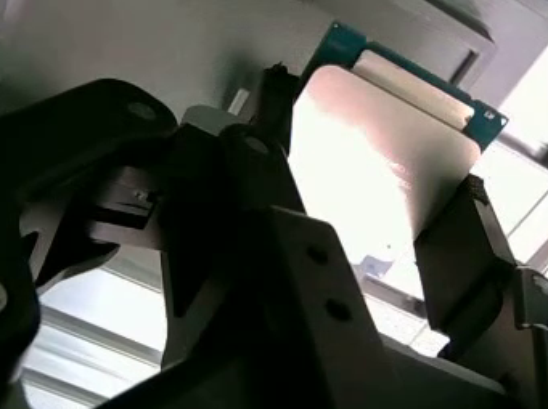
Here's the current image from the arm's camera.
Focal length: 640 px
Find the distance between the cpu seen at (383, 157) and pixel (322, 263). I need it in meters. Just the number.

0.063

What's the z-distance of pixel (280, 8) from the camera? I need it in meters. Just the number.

0.183

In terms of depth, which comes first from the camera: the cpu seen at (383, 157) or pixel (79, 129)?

pixel (79, 129)

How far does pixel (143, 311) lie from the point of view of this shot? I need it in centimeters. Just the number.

26.1

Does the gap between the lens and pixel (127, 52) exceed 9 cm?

Yes

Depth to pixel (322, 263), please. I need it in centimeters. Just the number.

9.1

